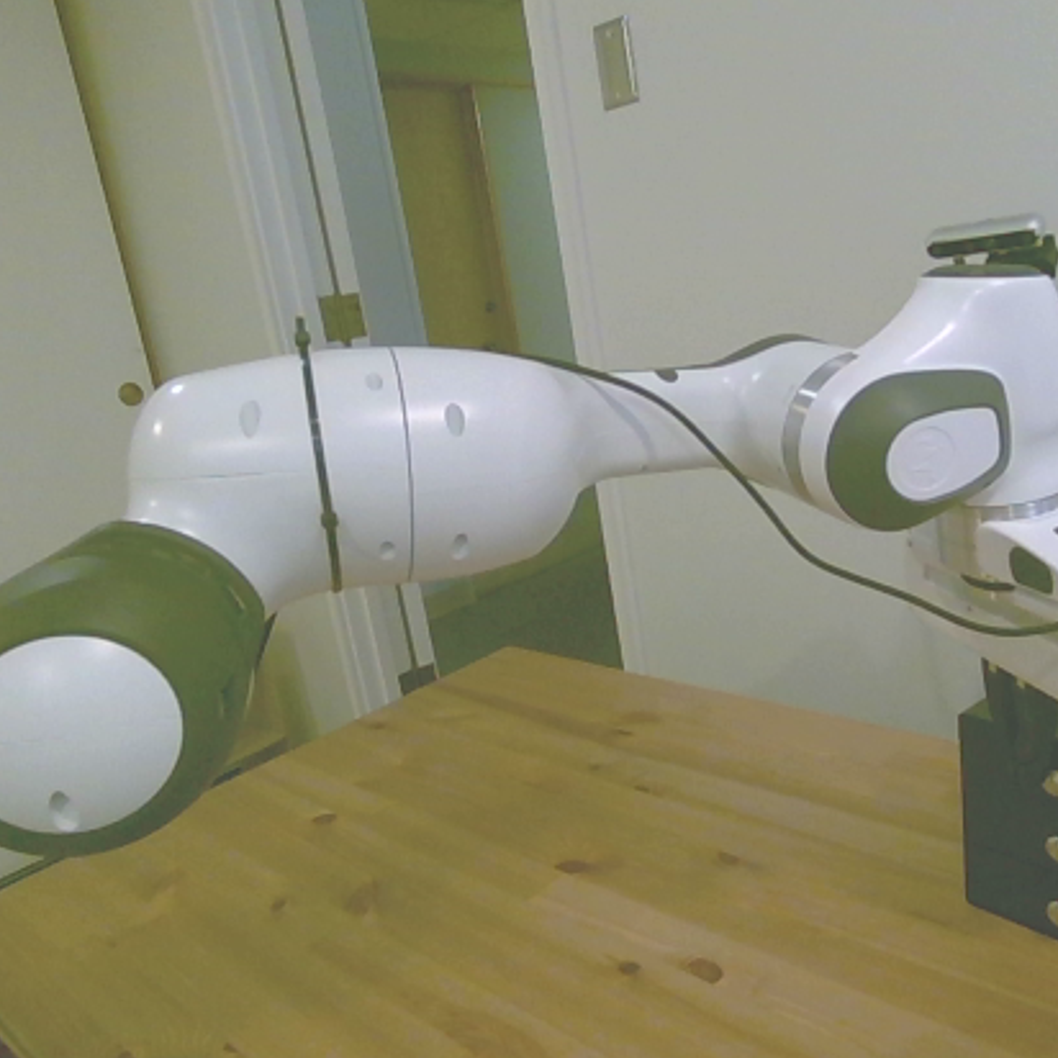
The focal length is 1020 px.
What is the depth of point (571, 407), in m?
0.478
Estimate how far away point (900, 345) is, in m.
0.533
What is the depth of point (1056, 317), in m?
0.548
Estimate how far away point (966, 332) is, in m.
0.535
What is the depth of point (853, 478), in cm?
52.0
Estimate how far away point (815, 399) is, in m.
0.540
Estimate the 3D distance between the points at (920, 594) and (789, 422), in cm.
21.9
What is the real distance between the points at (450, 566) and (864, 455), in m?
0.213
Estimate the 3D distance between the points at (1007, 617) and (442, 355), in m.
0.379
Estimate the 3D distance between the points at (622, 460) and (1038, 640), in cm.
26.8
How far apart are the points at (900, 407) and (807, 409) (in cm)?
5.3
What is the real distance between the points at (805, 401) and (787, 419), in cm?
1.6
